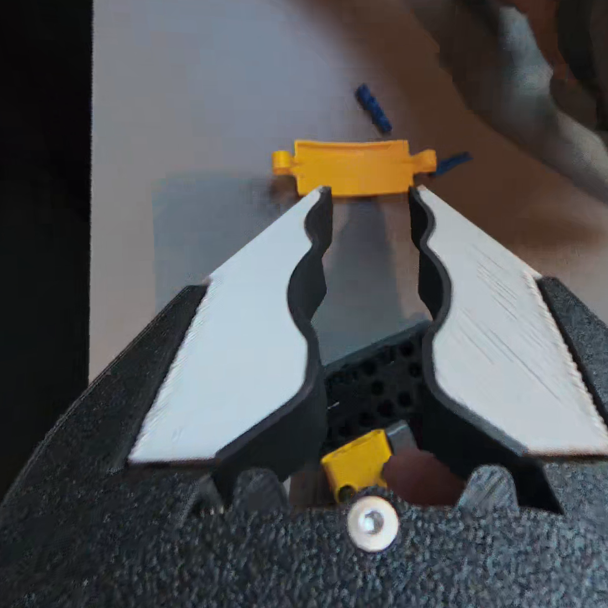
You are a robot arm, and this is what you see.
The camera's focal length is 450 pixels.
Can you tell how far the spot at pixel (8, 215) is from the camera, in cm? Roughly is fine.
28 cm

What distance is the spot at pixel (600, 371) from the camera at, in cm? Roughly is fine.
7 cm

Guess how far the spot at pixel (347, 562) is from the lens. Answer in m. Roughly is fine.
0.05 m

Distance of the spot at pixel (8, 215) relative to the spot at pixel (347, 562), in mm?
293 mm

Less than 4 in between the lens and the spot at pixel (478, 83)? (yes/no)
no

